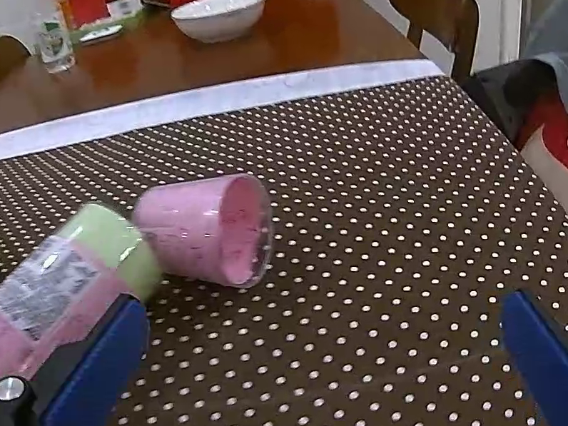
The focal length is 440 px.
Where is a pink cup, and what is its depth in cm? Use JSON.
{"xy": [208, 225], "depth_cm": 24.3}
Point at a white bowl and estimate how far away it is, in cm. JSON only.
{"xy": [220, 15], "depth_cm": 70.1}
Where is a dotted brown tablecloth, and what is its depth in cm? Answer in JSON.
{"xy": [359, 372], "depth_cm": 22.1}
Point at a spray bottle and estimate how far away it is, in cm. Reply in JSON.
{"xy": [51, 31], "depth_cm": 75.4}
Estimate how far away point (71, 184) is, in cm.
40.2
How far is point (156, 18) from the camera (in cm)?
103.4
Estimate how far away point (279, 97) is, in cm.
50.4
